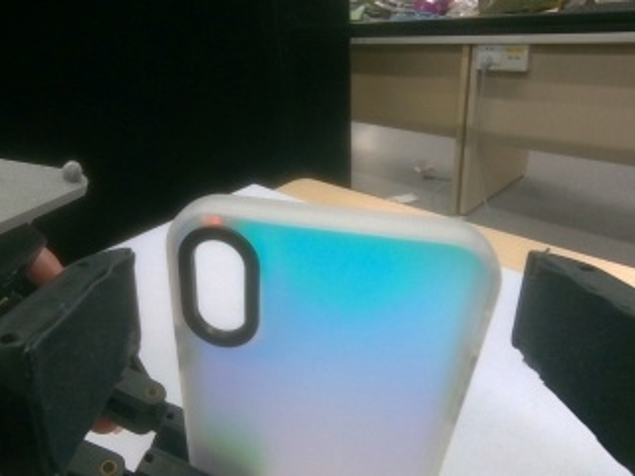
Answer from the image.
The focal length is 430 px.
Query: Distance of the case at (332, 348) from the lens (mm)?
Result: 83 mm.
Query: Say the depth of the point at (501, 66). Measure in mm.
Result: 1485 mm.
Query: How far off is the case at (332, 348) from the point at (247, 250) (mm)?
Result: 25 mm.
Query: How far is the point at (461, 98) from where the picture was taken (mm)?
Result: 1626 mm.
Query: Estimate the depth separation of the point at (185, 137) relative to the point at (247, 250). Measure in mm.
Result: 1150 mm.
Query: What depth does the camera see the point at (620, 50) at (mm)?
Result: 1275 mm.
